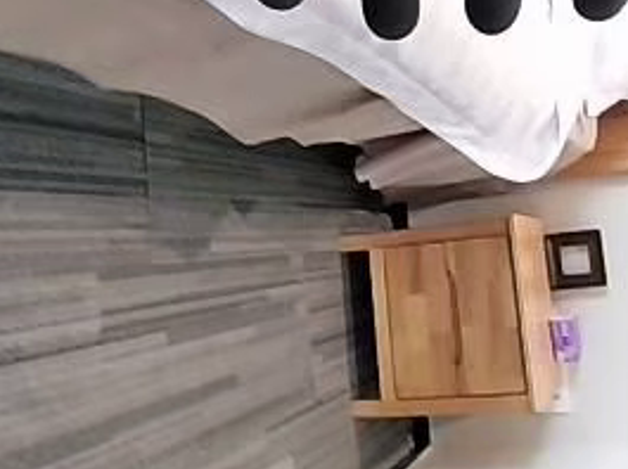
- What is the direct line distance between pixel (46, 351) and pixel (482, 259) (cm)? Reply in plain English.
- The segment joining pixel (46, 351) and pixel (482, 259) has a length of 81.8 cm.
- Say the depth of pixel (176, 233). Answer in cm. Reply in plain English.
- The range from the camera to pixel (176, 233) is 118.0 cm.
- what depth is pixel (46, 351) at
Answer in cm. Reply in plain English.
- The distance from the camera to pixel (46, 351) comes out to 96.4 cm.
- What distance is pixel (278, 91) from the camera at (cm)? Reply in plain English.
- From the lens, pixel (278, 91) is about 73.2 cm away.
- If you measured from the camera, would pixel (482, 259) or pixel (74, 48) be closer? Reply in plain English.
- Looking at pixel (482, 259) and pixel (74, 48), the camera sits closer to pixel (74, 48).
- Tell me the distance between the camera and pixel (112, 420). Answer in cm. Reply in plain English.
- The camera is separated from pixel (112, 420) by 104.0 cm.
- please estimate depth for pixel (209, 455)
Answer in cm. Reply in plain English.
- Pixel (209, 455) appears at a camera distance of 119.7 cm.
